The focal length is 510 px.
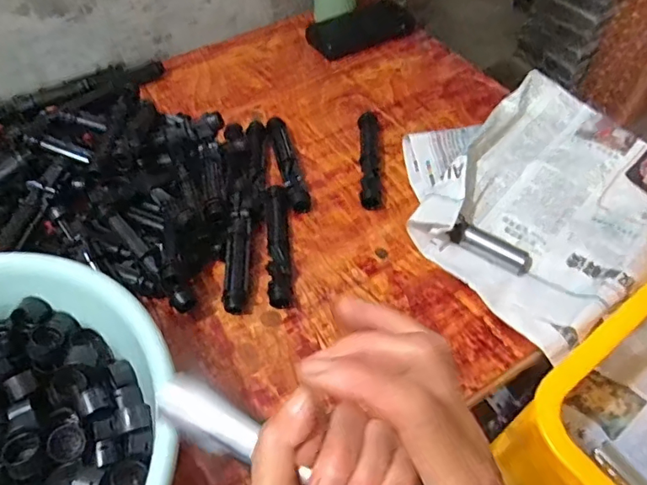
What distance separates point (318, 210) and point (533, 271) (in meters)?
0.23

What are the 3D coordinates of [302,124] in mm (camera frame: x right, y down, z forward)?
(-27, -154, 670)

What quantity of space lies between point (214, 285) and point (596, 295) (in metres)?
0.36

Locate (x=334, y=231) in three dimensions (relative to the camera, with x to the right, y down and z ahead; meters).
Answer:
(0.012, -0.011, 0.557)

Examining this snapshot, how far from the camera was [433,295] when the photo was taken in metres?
0.52

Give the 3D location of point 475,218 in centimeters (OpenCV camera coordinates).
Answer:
(16.6, -2.6, 57.3)

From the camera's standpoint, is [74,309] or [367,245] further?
[367,245]

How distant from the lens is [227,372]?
1.496ft

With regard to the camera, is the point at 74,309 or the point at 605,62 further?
the point at 605,62

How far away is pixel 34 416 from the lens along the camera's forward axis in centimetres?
37.2

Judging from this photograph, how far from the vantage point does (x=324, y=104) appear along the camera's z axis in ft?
2.29

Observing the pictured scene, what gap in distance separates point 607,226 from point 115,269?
50.1 centimetres

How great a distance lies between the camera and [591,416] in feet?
1.59

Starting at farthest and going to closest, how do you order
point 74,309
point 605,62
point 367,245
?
point 605,62 > point 367,245 > point 74,309

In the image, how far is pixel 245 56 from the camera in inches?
29.90

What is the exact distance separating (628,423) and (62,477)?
1.559 feet

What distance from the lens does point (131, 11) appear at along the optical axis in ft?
2.25

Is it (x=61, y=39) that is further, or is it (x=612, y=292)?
(x=61, y=39)

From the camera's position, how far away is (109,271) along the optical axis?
49.1cm

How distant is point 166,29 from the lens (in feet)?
2.40

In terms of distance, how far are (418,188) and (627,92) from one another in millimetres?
1466

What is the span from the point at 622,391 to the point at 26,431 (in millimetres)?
515

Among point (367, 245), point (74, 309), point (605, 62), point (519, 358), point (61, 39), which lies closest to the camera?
point (74, 309)
